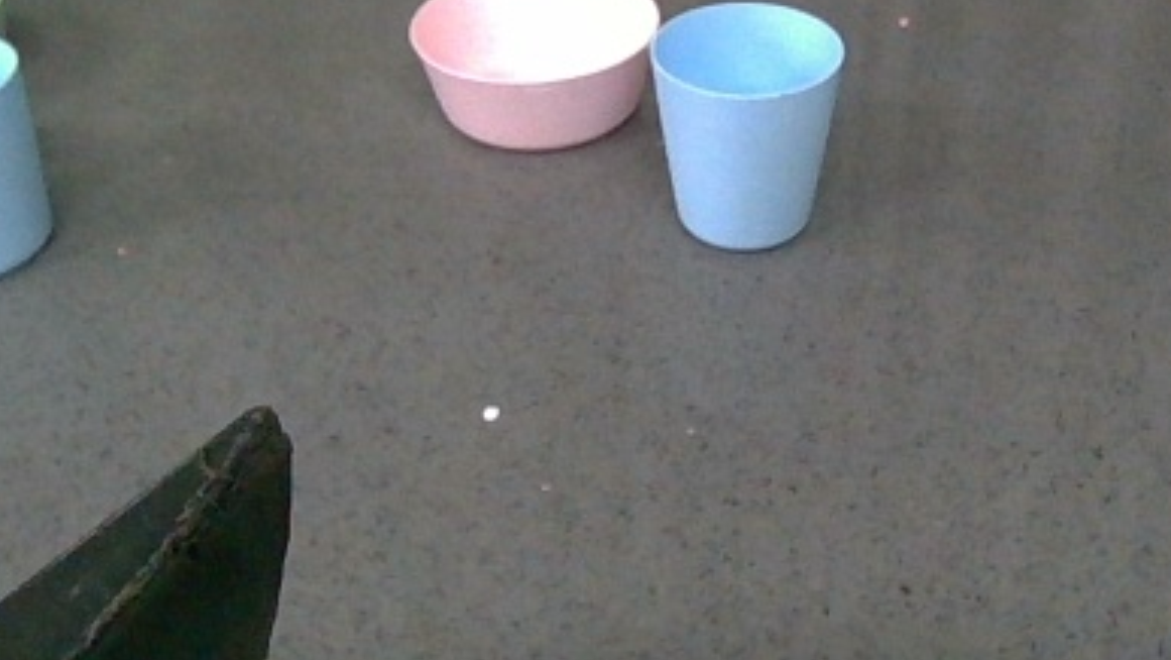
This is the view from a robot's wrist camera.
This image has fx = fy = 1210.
(1) How wide is the cup at pixel (767, 104) where the fingers would close on it in centimetres?
Solution: 6.4 centimetres
(2) How long is the cup at pixel (767, 104) from one end to the other in centimetres?
Solution: 10.3 centimetres
(3) Give the depth of the cup at pixel (767, 104) relative to the camera. (in centimetres)
Solution: 44.9 centimetres
